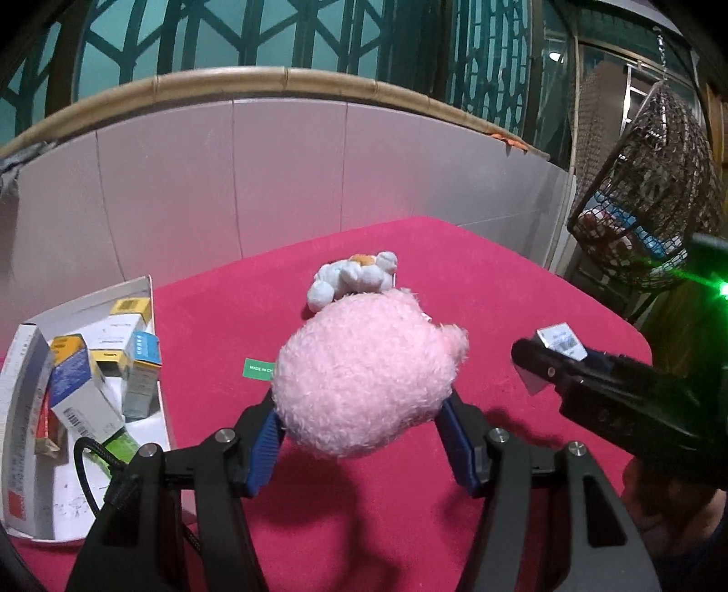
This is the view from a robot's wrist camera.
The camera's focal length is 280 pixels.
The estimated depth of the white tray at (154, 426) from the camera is 17 cm.
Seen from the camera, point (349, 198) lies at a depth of 49 cm.
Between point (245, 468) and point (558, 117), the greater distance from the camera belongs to point (558, 117).
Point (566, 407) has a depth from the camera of 10 cm.
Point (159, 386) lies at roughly 17 cm from the camera.
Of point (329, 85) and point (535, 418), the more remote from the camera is point (329, 85).
